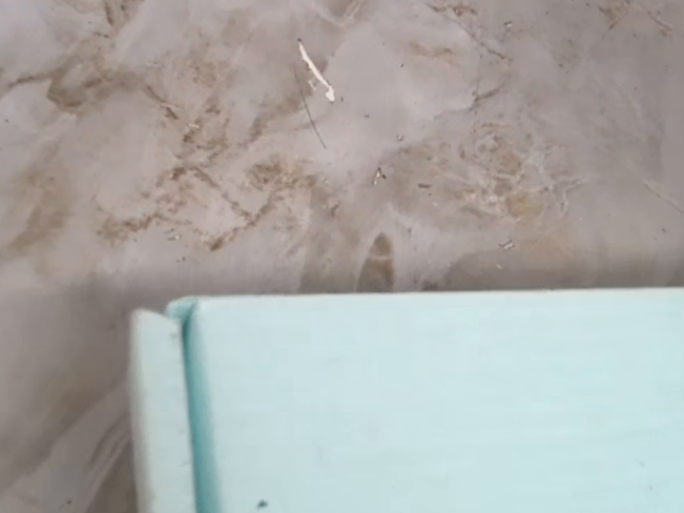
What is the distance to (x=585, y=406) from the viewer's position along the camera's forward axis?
0.132 m

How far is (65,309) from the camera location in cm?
14.2

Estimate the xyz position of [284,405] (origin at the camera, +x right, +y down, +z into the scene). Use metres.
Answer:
(-0.010, 0.022, 0.109)

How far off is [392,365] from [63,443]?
65mm

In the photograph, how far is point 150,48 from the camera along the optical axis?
7.10 inches

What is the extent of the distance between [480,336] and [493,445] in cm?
1.9

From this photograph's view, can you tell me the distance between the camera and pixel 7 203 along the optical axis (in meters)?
0.147

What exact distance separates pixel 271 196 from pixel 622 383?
0.285ft

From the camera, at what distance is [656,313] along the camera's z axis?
5.86 inches

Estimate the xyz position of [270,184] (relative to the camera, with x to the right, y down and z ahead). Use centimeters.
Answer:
(-1.9, -1.5, 17.6)

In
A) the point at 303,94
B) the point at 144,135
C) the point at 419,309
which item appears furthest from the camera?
the point at 303,94

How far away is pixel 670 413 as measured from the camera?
0.455 ft

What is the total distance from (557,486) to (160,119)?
0.382 ft

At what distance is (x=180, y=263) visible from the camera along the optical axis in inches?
6.18

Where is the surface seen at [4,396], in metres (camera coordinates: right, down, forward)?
(-0.066, 0.026, 0.130)

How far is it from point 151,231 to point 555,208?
11.5cm

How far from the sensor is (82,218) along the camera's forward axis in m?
0.153

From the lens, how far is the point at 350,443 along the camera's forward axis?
0.363 feet

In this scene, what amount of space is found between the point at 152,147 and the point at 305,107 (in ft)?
0.144

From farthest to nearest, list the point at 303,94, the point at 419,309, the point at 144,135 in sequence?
the point at 303,94, the point at 144,135, the point at 419,309

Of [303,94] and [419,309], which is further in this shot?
[303,94]

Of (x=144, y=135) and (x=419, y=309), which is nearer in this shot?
(x=419, y=309)
